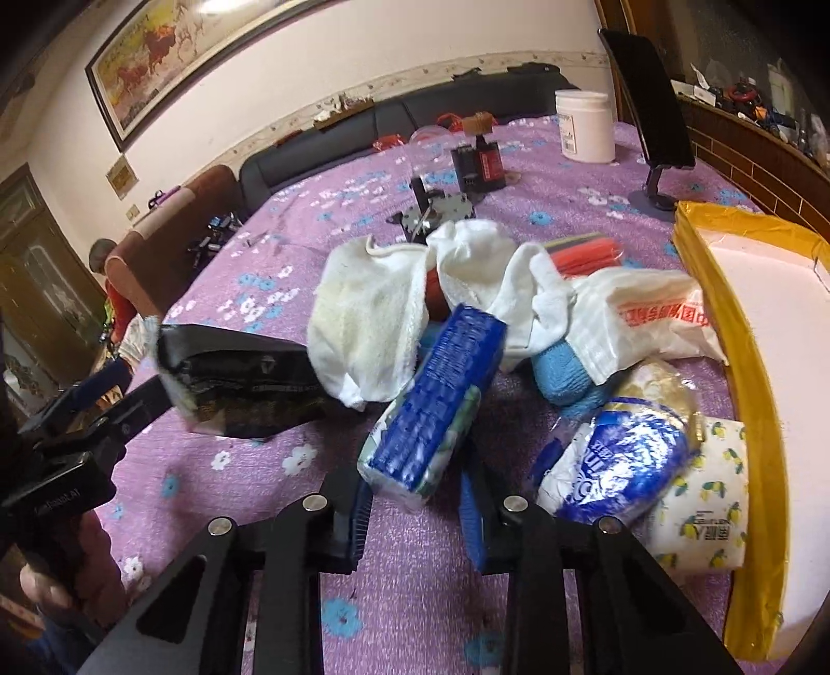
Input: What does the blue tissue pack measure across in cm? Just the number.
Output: 2.3
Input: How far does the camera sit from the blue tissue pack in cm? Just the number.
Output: 9.9
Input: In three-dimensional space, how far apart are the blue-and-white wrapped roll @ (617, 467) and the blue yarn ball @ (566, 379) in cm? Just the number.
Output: 4.3
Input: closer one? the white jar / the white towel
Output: white towel
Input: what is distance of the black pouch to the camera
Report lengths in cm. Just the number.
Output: 12.9
